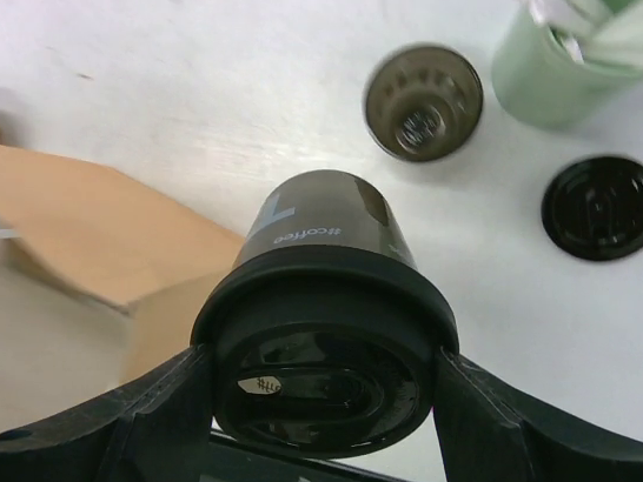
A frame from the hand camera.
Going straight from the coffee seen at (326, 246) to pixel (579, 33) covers 23.7 centimeters.
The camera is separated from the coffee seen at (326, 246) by 13.6 centimeters.
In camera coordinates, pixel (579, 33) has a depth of 27.2 centimeters.
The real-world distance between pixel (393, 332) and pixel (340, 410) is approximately 4.0 centimeters.
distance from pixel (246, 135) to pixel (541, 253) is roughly 31.0 centimeters
